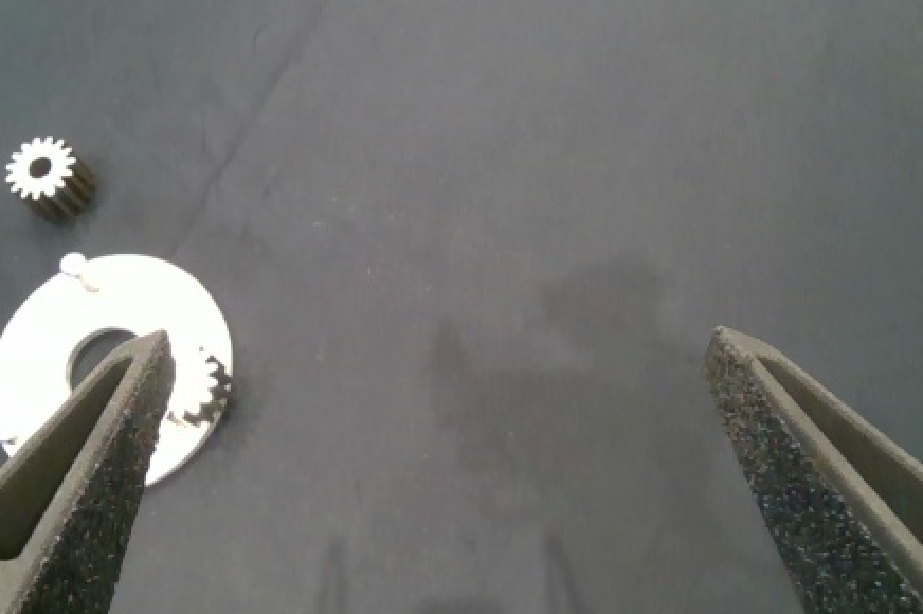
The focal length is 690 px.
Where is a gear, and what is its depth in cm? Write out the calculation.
Location: (49, 178)
Endpoints: (28, 205), (72, 153)
Size in the image = √((72 - 28)² + (205 - 153)²) = 68 px
True size ≈ 4.0 cm
Distance from the camera = focal length × true size / size in the image = 690 × 4.0 / 68 = 40.6 cm
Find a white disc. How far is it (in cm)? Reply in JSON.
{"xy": [123, 293], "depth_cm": 39.4}
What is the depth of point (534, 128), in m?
0.405
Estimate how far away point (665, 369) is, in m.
0.357
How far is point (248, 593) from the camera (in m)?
0.347
